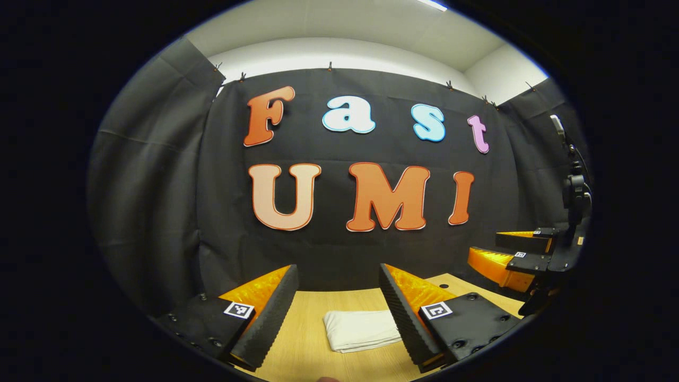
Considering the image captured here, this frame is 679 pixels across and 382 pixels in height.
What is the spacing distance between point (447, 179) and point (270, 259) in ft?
3.287

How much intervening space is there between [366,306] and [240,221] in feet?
2.478

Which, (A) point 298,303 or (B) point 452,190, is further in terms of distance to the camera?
(B) point 452,190

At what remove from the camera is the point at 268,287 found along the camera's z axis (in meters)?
0.095

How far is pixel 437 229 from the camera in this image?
0.770 metres

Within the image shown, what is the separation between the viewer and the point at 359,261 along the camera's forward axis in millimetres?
745

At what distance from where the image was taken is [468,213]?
0.784 metres

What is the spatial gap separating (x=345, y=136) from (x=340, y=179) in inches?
8.88

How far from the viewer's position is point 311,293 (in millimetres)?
745

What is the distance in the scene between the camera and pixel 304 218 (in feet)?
2.363

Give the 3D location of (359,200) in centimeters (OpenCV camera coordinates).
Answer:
(9.0, 2.8, 72.5)

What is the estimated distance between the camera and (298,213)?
718 millimetres

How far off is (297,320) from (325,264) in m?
0.339

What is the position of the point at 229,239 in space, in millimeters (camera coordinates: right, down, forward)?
(-530, 245, 678)

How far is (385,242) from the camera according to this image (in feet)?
2.465

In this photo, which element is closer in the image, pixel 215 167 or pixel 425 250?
pixel 215 167
